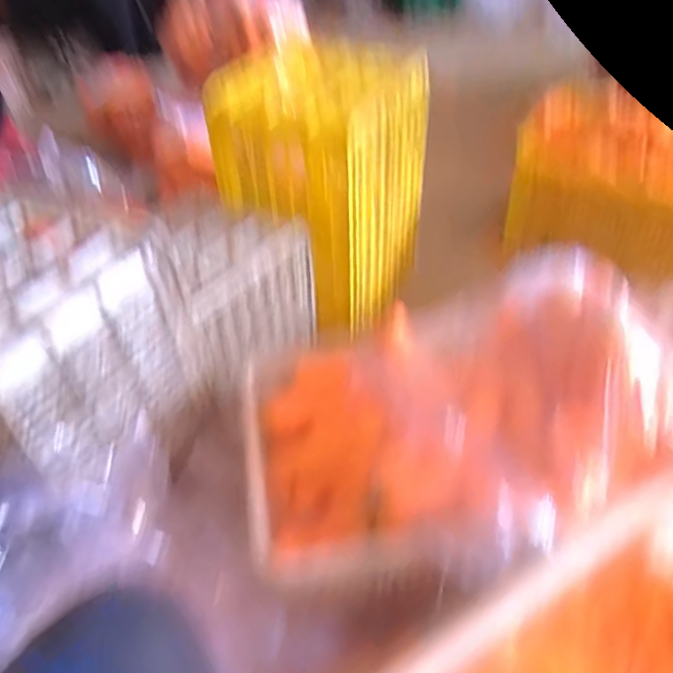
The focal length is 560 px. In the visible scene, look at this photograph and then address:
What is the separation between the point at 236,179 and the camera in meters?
1.143

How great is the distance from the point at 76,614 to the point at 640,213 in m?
1.321

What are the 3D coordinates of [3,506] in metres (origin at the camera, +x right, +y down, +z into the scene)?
(-0.359, 0.183, 0.608)

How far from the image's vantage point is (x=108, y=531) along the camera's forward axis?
0.644 m

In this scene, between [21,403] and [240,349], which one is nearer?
[21,403]

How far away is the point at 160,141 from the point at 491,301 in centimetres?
113.7

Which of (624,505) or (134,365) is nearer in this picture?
(624,505)

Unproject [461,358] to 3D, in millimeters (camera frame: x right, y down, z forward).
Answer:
(176, 30, 791)

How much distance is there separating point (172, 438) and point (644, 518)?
2.066 feet

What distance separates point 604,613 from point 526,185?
3.363 feet

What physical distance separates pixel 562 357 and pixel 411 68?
650mm

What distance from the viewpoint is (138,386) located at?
74.5 centimetres

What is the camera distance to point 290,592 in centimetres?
64.9

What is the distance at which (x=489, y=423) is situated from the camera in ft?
2.349

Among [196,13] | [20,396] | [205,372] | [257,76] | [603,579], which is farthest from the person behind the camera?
[196,13]

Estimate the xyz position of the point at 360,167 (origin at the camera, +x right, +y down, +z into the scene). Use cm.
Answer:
(4.4, -30.8, 103.0)

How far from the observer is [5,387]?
1.940 feet

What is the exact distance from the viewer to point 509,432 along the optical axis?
2.259 ft

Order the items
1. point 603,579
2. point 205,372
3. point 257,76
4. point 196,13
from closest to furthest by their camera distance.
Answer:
point 603,579
point 205,372
point 257,76
point 196,13

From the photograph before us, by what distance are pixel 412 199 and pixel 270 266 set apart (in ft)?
1.515

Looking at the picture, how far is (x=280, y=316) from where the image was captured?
1075 mm

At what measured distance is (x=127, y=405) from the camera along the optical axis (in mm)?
738
